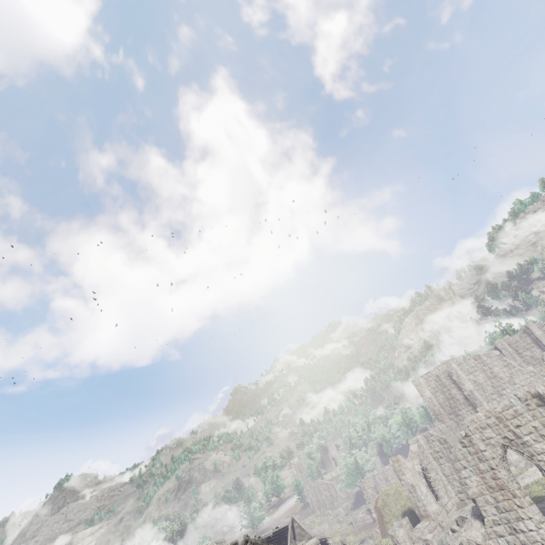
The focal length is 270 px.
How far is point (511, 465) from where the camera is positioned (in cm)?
2630

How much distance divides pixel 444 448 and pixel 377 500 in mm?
10608

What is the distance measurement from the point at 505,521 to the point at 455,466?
1151 centimetres

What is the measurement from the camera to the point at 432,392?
37188 millimetres

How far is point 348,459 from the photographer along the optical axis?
60.3 m

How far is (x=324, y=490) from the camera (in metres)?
72.0

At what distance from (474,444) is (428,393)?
21.8 m

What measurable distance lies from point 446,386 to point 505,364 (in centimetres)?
721

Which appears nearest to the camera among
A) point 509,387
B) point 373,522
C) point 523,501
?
point 523,501

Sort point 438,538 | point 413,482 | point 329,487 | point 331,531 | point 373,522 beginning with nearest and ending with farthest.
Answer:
1. point 438,538
2. point 413,482
3. point 373,522
4. point 331,531
5. point 329,487

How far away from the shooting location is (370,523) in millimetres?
45406

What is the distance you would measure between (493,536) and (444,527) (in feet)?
22.8

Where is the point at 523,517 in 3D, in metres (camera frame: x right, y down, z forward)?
(14.26, 13.92, 15.49)

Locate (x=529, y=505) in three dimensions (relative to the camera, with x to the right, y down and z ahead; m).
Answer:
(14.54, 13.19, 15.43)

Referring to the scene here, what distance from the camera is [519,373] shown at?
1226 inches

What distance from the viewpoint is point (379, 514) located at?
98.5 ft

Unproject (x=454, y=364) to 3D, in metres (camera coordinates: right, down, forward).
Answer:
(23.75, 11.96, 35.59)

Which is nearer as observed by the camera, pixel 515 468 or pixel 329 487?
pixel 515 468

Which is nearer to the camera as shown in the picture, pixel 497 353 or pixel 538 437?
pixel 538 437

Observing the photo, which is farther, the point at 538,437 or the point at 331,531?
the point at 331,531

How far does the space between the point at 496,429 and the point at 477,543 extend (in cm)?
665

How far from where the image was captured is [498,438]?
55.3 feet

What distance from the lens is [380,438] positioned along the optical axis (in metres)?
69.4
